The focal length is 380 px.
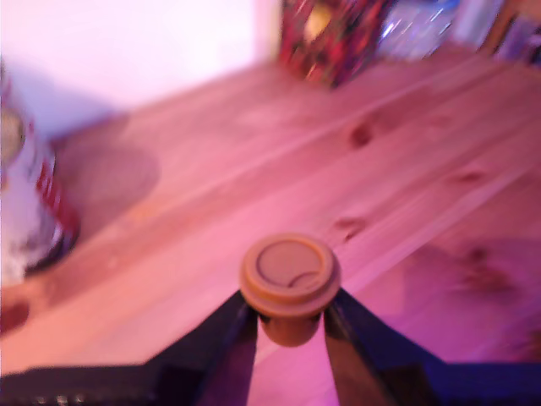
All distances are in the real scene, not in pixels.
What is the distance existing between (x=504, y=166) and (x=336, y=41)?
0.823ft

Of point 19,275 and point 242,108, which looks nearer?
point 19,275

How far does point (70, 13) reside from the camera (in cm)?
40.0

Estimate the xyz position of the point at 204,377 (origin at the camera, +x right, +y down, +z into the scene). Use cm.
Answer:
(-1.3, 3.2, 7.1)

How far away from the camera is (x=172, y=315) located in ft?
1.06

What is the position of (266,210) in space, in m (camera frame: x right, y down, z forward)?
(-0.007, 0.004, 0.397)

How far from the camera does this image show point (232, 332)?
9.1 centimetres

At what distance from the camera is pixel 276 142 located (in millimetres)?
465

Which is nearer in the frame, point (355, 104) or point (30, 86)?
point (30, 86)

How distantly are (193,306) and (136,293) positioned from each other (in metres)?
0.05

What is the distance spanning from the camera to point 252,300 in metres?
0.10

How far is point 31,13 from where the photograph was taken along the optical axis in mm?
379

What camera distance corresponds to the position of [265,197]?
0.41 meters

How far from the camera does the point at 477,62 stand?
585 mm

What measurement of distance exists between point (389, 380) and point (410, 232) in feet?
1.10

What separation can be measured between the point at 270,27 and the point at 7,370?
51.1cm

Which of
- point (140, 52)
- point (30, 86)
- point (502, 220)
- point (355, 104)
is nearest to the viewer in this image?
point (502, 220)

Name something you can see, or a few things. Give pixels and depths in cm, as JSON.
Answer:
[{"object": "brown capsule", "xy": [290, 283], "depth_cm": 10.0}]
